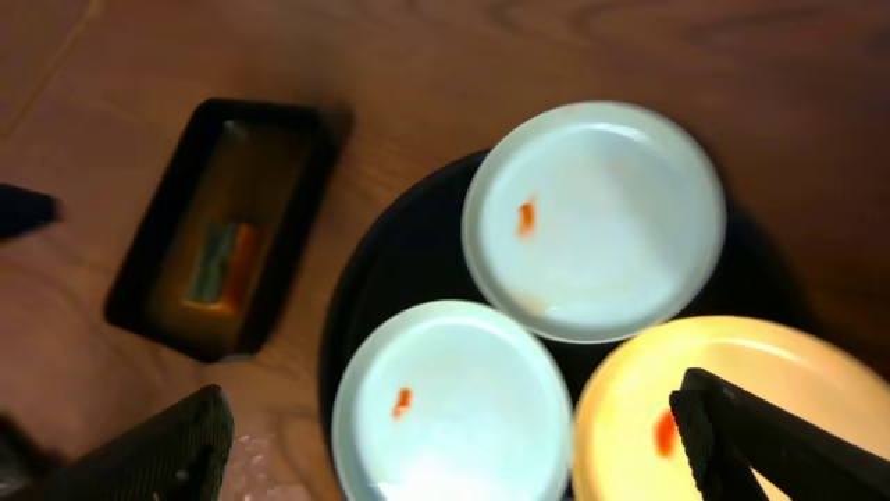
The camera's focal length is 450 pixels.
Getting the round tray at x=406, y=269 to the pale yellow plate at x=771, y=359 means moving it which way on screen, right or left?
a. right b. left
a
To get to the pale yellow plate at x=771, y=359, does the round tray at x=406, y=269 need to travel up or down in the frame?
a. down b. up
a
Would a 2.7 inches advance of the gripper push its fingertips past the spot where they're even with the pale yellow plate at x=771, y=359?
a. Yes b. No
b
